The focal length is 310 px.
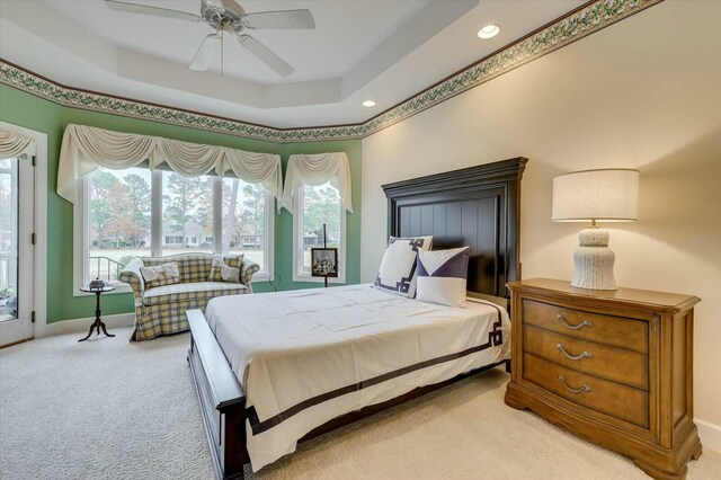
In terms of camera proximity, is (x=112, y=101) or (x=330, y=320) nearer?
(x=330, y=320)

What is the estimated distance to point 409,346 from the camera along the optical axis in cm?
186

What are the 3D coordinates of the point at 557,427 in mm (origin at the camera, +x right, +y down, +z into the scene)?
(1171, 1117, 1856)

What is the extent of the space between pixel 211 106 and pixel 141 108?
0.84 meters

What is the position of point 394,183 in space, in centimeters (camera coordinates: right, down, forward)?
(41, -68, 374)

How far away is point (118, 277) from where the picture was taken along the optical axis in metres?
3.61

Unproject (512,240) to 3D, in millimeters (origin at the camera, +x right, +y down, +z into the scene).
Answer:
(1240, 5, 2551)

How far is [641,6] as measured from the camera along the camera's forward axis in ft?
6.29

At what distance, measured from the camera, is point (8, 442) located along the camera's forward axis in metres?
1.69

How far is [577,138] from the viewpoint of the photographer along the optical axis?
2229mm

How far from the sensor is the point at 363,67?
3312 mm

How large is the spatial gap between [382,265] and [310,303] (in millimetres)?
971

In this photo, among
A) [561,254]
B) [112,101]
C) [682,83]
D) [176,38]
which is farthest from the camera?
[112,101]

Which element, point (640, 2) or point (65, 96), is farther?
point (65, 96)

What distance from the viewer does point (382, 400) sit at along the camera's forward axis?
1782mm

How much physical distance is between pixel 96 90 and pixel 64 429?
357 cm

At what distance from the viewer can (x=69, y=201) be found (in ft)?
11.6

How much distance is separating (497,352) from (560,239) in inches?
37.9

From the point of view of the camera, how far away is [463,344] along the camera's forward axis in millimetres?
2119

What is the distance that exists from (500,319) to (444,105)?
219 centimetres

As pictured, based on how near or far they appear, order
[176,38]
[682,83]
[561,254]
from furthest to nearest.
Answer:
[176,38]
[561,254]
[682,83]

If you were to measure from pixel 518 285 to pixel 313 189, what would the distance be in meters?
3.43

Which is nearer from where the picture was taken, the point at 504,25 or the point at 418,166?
the point at 504,25
